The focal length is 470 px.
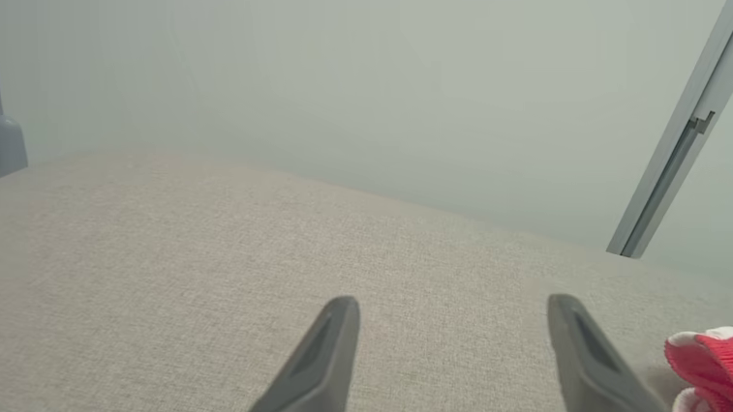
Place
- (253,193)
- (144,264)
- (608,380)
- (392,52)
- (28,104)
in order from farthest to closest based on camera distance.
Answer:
(28,104) → (392,52) → (253,193) → (144,264) → (608,380)

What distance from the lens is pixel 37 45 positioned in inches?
29.76

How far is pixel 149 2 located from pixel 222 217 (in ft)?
1.511

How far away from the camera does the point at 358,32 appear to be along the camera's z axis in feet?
2.233

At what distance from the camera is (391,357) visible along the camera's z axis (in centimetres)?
25.3

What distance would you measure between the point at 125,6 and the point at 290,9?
0.703ft

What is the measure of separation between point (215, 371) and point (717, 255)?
822 millimetres

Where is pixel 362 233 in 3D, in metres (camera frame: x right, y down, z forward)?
(-0.003, 0.022, 0.388)

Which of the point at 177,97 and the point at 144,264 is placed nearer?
the point at 144,264

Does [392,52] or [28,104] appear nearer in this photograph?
[392,52]

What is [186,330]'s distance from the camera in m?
0.258

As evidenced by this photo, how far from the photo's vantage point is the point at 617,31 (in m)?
0.622

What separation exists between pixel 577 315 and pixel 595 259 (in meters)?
0.377

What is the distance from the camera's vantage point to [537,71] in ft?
2.156

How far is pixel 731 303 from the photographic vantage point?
0.382 metres

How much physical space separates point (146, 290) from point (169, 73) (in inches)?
20.96

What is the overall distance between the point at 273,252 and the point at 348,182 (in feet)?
1.428

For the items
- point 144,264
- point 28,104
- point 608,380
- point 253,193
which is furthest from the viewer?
point 28,104

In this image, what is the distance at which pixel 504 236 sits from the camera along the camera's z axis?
42.8 centimetres

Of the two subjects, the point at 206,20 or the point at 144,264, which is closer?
the point at 144,264

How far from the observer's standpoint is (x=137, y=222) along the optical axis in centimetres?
35.1

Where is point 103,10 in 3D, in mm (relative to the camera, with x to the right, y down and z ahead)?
(-336, -251, 722)

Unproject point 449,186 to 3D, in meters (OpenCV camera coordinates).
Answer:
(0.128, -0.032, 0.739)
